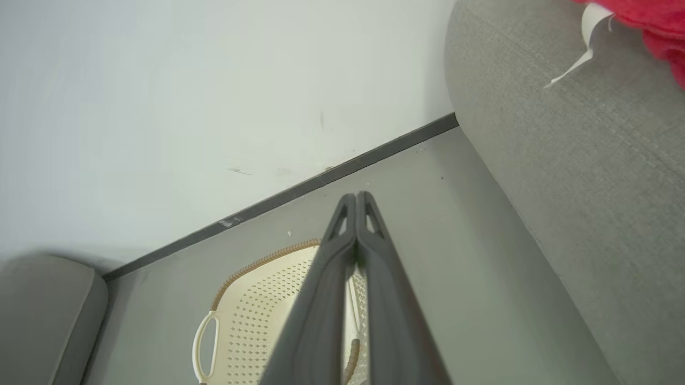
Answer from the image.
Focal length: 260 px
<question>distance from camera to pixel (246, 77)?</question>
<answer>Looks like 47.0 centimetres.</answer>
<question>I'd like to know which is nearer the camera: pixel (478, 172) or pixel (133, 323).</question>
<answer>Pixel (478, 172) is closer.</answer>
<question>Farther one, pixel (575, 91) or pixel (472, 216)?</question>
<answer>Pixel (472, 216) is more distant.</answer>
